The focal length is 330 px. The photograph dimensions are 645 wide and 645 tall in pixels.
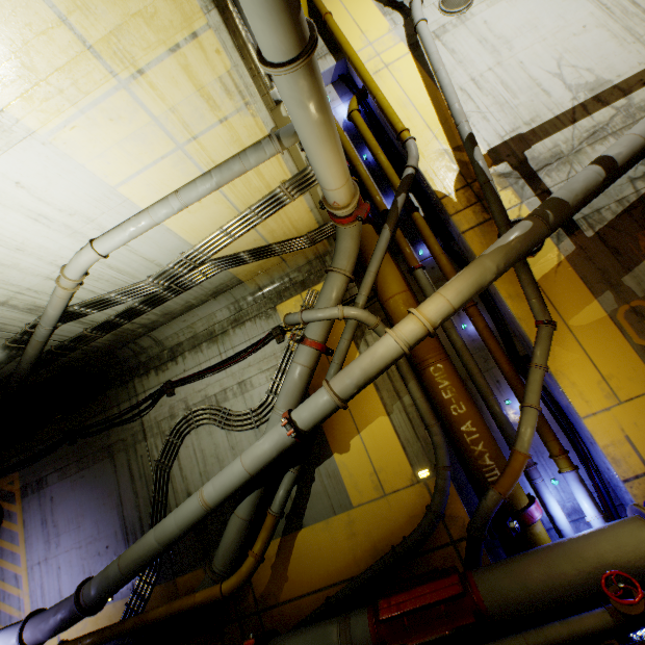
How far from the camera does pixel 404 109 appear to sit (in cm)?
807

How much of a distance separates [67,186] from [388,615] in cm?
717

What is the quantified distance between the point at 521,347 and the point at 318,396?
164 inches

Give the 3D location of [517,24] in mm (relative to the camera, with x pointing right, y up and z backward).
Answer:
(4508, 6896, -7800)

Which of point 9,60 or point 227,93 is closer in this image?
point 9,60

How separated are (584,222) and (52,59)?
8194mm

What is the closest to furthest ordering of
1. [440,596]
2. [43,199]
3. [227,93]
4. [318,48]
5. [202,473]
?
[227,93] < [43,199] < [440,596] < [202,473] < [318,48]

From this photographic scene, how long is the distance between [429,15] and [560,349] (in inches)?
346

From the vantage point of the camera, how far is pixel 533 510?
536cm

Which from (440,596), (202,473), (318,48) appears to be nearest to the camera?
(440,596)

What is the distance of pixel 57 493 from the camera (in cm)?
811

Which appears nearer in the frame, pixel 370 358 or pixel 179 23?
pixel 179 23

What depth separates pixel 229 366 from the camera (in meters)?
7.63

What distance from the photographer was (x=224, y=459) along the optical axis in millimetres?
7200

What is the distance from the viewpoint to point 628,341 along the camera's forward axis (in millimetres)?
5780

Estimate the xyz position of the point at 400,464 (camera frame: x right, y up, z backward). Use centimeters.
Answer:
(146, -268, -627)

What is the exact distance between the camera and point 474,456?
18.9 feet

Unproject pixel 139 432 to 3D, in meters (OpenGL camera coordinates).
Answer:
(-4.37, -2.63, -7.91)

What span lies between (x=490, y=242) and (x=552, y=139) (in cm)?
256

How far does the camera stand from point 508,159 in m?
7.10

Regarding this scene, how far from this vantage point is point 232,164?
4.47 metres

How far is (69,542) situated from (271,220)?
8.78 meters

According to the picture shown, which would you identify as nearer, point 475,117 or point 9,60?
point 9,60
